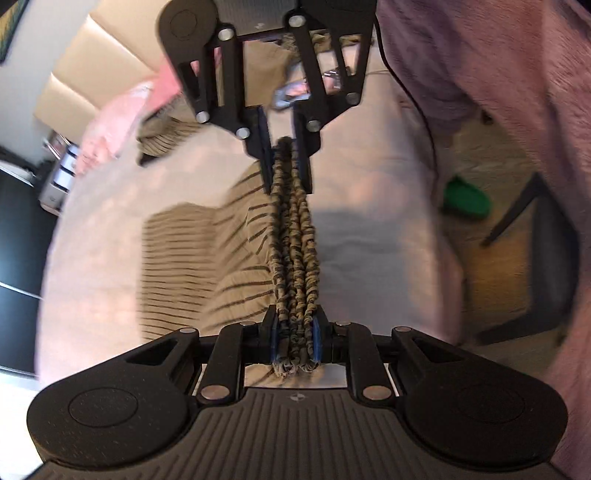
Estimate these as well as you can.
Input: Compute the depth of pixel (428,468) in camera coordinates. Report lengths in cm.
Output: Approx. 3.5 centimetres.
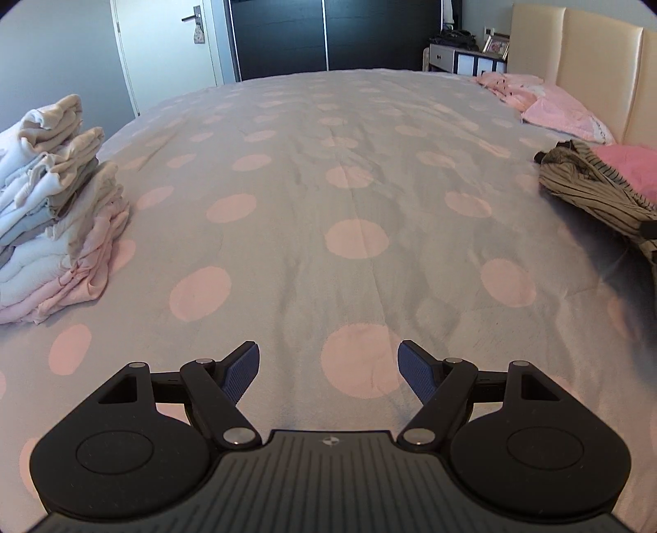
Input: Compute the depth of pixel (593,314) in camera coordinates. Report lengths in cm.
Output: Approx. 25.1 centimetres.
